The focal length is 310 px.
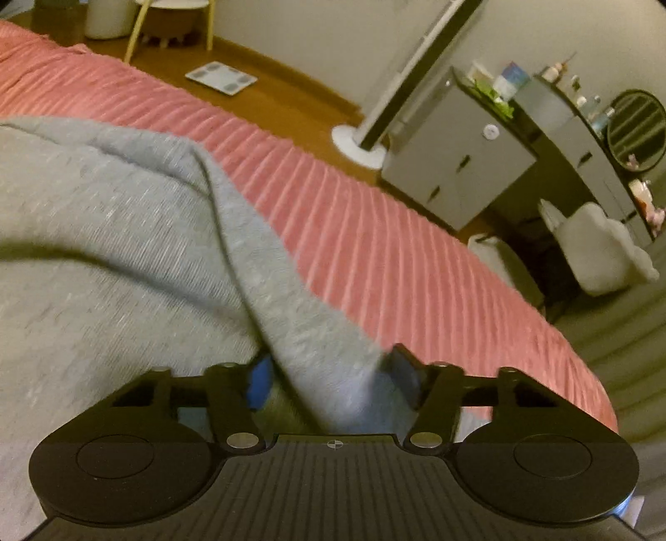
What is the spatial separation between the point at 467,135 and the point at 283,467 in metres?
1.096

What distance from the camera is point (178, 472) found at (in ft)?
0.151

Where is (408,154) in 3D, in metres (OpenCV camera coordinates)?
(0.268, -0.443, 1.056)

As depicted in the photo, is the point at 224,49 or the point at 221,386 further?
the point at 224,49

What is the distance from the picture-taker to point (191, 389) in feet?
0.268

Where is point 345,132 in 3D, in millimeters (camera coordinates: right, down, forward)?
(45, -653, 1314)

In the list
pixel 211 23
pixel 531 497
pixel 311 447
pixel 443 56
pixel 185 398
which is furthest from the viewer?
pixel 211 23

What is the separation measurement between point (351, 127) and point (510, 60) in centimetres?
81.0

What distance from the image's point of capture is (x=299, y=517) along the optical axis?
0.041 meters

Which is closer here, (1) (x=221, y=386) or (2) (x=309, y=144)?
(1) (x=221, y=386)

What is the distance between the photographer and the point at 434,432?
2.51 inches

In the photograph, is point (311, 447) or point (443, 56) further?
point (443, 56)

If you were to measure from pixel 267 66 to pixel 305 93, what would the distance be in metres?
0.268

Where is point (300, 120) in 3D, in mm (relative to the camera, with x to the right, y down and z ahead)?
(-152, -679, 1244)

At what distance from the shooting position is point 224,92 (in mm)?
1135

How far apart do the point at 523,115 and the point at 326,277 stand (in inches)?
45.98

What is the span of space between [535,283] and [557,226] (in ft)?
1.689

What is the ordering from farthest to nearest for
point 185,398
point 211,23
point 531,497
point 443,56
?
1. point 211,23
2. point 443,56
3. point 185,398
4. point 531,497

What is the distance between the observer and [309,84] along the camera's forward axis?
1.354 metres

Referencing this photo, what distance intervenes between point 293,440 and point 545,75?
140.7 centimetres

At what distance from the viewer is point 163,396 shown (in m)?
0.073

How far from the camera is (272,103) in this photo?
4.043 ft

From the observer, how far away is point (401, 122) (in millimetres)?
1149
